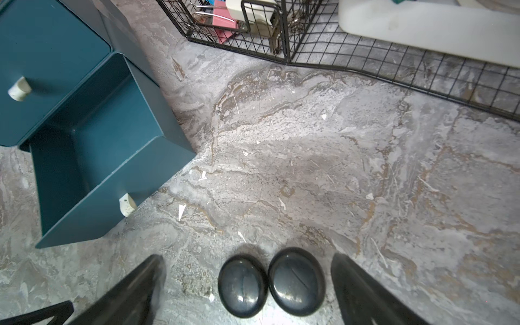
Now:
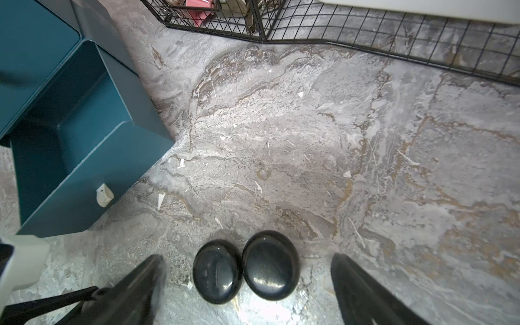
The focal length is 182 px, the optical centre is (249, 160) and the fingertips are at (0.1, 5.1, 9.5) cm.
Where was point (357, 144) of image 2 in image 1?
[379, 168]
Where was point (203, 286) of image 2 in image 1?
[229, 300]
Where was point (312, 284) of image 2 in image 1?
[335, 301]
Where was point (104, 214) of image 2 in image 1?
[121, 222]
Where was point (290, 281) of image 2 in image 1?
[317, 298]
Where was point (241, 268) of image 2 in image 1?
[267, 284]
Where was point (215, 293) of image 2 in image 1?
[242, 307]
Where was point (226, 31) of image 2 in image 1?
[249, 50]
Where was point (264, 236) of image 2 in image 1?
[289, 253]
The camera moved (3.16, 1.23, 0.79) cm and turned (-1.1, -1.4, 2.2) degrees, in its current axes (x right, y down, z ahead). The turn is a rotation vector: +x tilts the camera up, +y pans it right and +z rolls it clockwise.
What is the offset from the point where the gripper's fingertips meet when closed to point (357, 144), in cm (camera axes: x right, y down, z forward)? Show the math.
In image 1: (379, 168)
Lens distortion: small
Corrected for the turn = (379, 168) rotated by (1.1, 1.4, -2.2) degrees = (386, 159)
Parallax in x = 386 - 357 = 29 px
Pixels from centre = 386 - 249 = 137 px
Depth = (focal length * move right - pixels from centre * move ahead) / parallax = (182 * 3.16 - 137 * 0.79) / 29 = (575.12 - 108.23) / 29 = 466.89 / 29 = 16.1 cm
Right of the camera = (x - centre x) * depth / focal length = (357 - 249) * 16.1 / 182 = 9.6 cm
Down from the camera = (y - centre y) * depth / focal length = (144 - 160) * 16.1 / 182 = -1.4 cm
Offset = (right, down, depth) - fingertips = (9.6, -1.4, 16.1) - (0.1, 5.1, 9.5) = (9.5, -6.5, 6.6) cm
Would closing now pinch that exact spot? no
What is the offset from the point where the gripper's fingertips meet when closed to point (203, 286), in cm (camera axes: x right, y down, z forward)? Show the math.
In image 1: (229, 300)
Lens distortion: small
Corrected for the turn = (229, 300) rotated by (1.1, 1.4, -2.2) degrees = (239, 295)
Parallax in x = 239 - 203 = 36 px
Pixels from centre = 239 - 249 = -10 px
Depth = (focal length * move right - pixels from centre * move ahead) / parallax = (182 * 3.16 - (-10) * 0.79) / 36 = (575.12 - (-7.9)) / 36 = 583.02 / 36 = 16.2 cm
Right of the camera ≈ -4.1 cm
Down from the camera ≈ 10.5 cm
Offset = (right, down, depth) - fingertips = (-4.1, 10.5, 16.2) - (0.1, 5.1, 9.5) = (-4.2, 5.4, 6.7) cm
Would closing now pinch that exact spot? no
